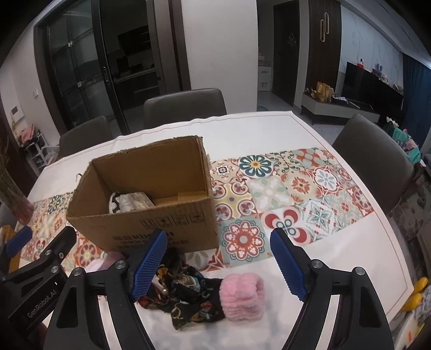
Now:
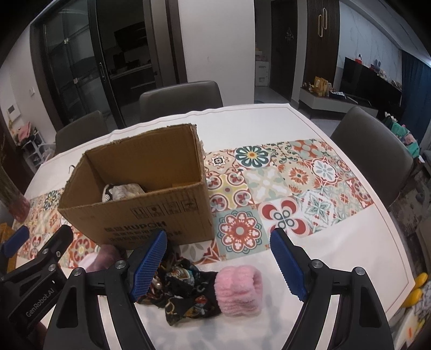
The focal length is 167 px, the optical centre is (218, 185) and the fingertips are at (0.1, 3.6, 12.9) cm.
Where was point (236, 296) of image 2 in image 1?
[240, 301]
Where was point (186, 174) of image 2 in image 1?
[191, 185]
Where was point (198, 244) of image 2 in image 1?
[203, 252]
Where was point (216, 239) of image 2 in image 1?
[220, 247]
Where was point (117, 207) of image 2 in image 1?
[127, 218]
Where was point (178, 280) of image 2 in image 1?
[185, 287]
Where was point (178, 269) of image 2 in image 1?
[185, 276]
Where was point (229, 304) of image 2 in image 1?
[232, 309]
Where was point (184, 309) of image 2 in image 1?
[189, 314]
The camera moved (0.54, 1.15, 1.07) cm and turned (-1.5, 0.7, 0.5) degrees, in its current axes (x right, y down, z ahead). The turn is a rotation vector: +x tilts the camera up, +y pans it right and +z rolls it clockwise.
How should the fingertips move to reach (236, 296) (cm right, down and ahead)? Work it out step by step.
In image 1: (240, 301)
Lens distortion: too large to triangulate
Depth by eye ≈ 17.5 cm
Right of the camera ≈ 2.3 cm
Down from the camera ≈ 13.9 cm
From the fingertips = (right, down, depth) - fingertips = (2.3, 13.9, 17.5) - (0.1, 3.6, 12.9) = (2.2, 10.3, 4.6) cm
Between the fingers? no
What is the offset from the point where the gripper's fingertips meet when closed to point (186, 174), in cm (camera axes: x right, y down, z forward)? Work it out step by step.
In image 1: (191, 185)
Lens distortion: small
Without the rotation = (191, 185) rotated by (1.5, -0.7, -0.5) degrees = (189, 181)
Shift in y = 181 - 174 = 7 px, too small to triangulate
Depth by eye ≈ 35.3 cm
Right of the camera ≈ -6.9 cm
Down from the camera ≈ -2.4 cm
From the fingertips = (right, down, depth) - fingertips = (-6.9, -2.4, 35.3) - (0.1, 3.6, 12.9) = (-7.0, -6.0, 22.4) cm
Between the fingers? no
